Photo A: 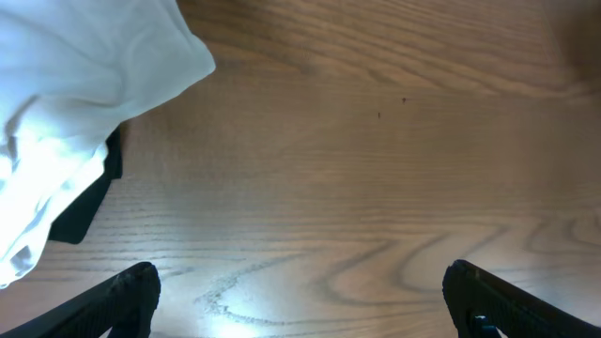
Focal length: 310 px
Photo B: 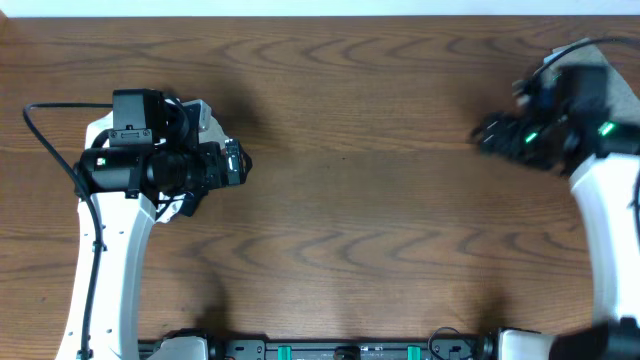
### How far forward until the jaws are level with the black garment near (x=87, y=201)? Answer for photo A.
Approx. 10.7 cm

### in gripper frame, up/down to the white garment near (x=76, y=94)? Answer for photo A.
4.6 cm up

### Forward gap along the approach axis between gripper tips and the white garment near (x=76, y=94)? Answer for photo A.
Approx. 5.1 cm

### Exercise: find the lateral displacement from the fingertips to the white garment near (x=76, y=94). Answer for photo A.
9.0 cm left

